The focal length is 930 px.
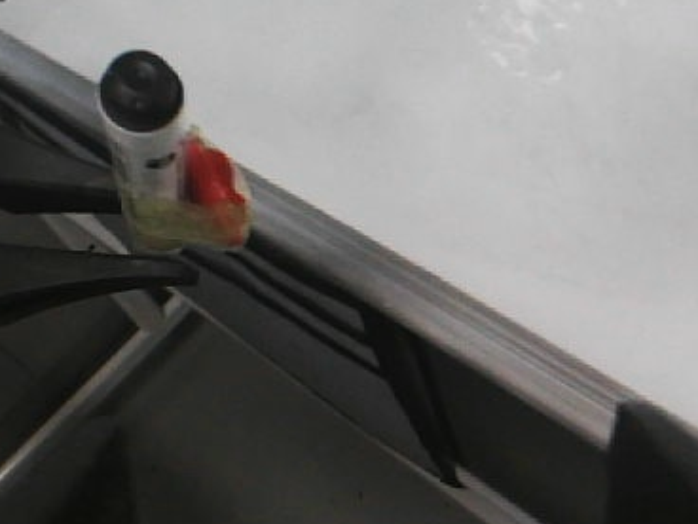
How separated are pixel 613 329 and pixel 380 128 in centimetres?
9.9

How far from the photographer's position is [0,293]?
0.821ft

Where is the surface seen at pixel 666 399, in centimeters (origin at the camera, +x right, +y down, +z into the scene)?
(8.6, 3.7, 25.2)

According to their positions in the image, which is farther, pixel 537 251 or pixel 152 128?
pixel 537 251

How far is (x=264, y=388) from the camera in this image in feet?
4.416

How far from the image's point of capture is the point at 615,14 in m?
0.242

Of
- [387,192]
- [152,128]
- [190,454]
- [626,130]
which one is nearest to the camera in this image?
[152,128]

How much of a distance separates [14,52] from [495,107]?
260 mm

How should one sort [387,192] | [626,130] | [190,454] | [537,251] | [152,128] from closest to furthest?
1. [152,128]
2. [626,130]
3. [537,251]
4. [387,192]
5. [190,454]

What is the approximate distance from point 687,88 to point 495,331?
0.091 metres

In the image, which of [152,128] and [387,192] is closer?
[152,128]

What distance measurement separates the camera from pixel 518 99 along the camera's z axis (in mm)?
266

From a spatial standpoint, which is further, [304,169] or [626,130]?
[304,169]

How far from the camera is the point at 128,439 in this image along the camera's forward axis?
1390mm

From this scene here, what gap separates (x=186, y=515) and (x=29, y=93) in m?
0.989

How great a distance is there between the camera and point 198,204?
8.38 inches

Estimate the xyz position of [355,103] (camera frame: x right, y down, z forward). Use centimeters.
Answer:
(0.2, -5.3, 30.6)

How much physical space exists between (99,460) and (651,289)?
181 mm

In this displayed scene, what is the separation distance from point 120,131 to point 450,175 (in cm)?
12.9

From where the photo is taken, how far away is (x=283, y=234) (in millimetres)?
329

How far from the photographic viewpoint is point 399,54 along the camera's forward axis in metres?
0.291

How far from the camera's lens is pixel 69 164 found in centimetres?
27.0

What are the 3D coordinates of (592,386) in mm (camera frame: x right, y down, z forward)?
(69, 35, 264)
